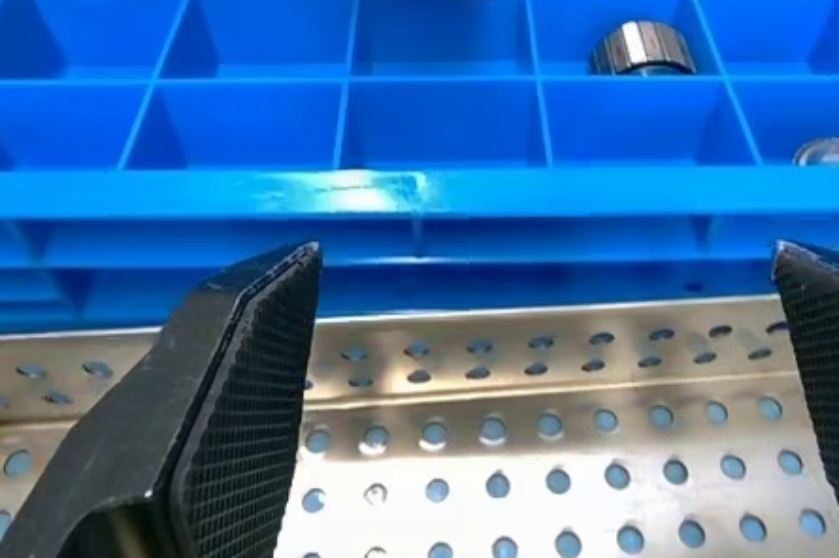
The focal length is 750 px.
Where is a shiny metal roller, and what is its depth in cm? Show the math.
Position in the image: (643, 46)
Opposite edges: (596, 48), (687, 48)
Apparent size = 687 - 596 = 91 px
Physical size ~ 2.8 cm
Depth = focal length * physical size / apparent size = 750 * 2.8 / 91 = 23.1 cm
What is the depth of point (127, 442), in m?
0.06
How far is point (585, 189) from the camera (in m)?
0.17
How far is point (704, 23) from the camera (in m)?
0.24
